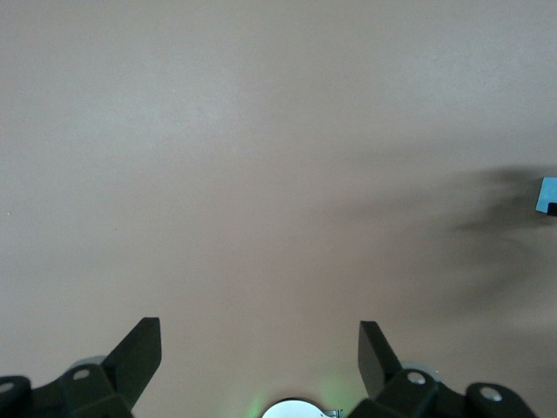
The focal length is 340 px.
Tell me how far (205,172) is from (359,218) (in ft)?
0.921

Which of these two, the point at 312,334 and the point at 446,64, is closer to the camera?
the point at 446,64

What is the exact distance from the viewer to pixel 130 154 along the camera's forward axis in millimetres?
579

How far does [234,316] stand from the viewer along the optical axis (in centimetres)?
64.8

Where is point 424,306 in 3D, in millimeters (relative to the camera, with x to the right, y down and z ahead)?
(272, 177, 638)

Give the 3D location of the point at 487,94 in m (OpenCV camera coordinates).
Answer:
(0.340, -0.194, 0.550)

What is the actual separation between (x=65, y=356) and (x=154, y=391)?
19.1 centimetres

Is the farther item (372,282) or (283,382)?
(283,382)

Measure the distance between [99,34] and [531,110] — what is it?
2.347 ft

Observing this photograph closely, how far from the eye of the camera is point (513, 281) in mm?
624

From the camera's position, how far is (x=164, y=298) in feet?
2.102

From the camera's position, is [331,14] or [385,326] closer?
[331,14]

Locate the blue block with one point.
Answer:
[548,196]

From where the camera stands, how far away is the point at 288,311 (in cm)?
64.4

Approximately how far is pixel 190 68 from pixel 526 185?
60.8 cm

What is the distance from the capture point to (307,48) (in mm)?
537

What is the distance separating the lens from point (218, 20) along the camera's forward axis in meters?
0.529

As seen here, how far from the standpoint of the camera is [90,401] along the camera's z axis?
9.4cm
